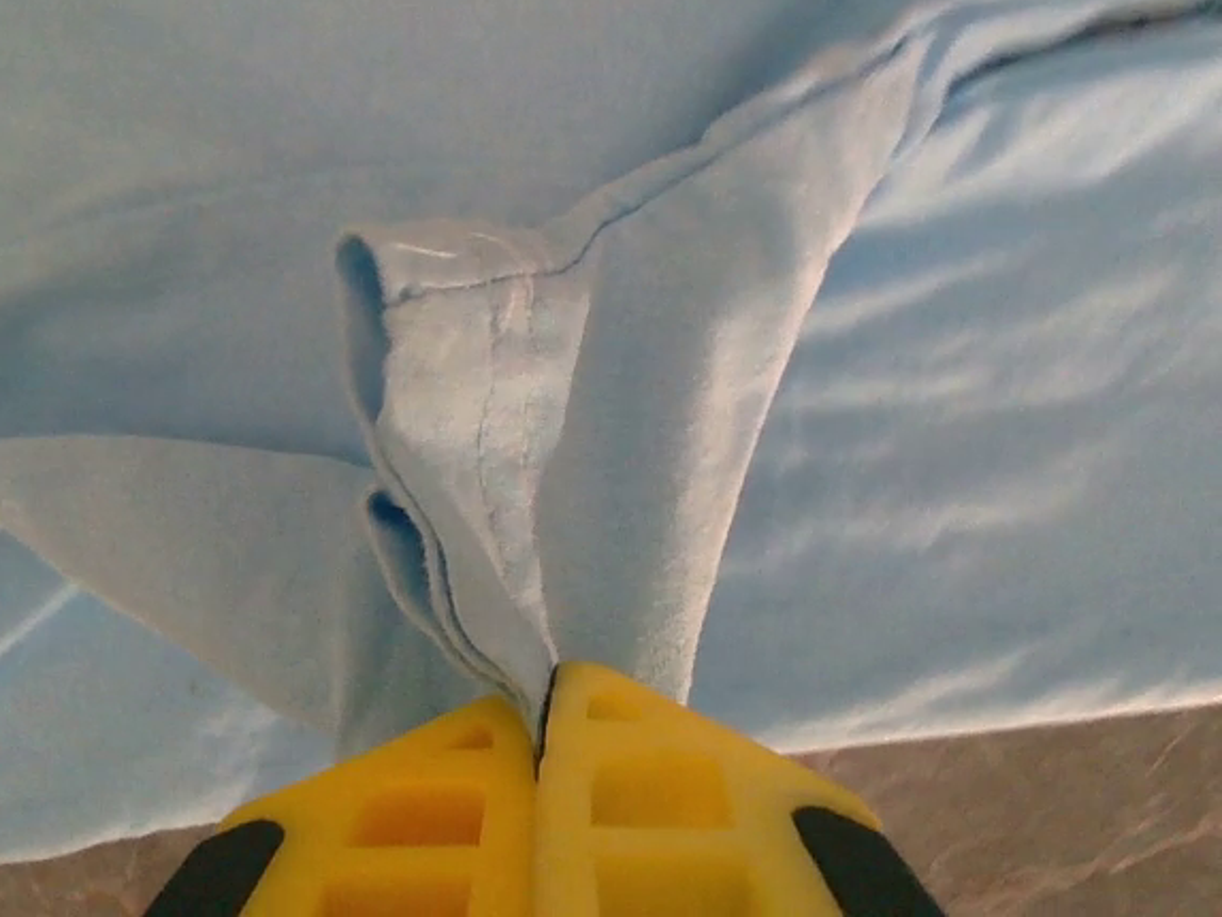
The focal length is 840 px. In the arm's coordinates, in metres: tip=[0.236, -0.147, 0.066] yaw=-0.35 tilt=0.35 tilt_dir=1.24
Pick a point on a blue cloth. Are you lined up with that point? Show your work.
Blue cloth: pixel (306, 404)
Where the gripper would land: (543, 622)
Error right in the image ≈ -0.042 m
Error up in the image ≈ 0.030 m
Image right, in the arm's axes = (cos(yaw), sin(yaw)) = (cos(-0.35), sin(-0.35)) = (0.939, -0.343)
Image up, in the arm's axes = (-sin(yaw), cos(yaw)) = (0.343, 0.939)
Move = error right × image right + error up × image up = -0.042 × (0.939, -0.343) + 0.030 × (0.343, 0.939) = (-0.029, 0.043) m
New position = tip + move = (0.236, -0.147) + (-0.029, 0.043) = (0.207, -0.104) m
Distance to move = √((-0.029)² + 0.043²) = 0.052 m
Lined up (within 0.02 m)? 0.052 ≥ 0.02, so no
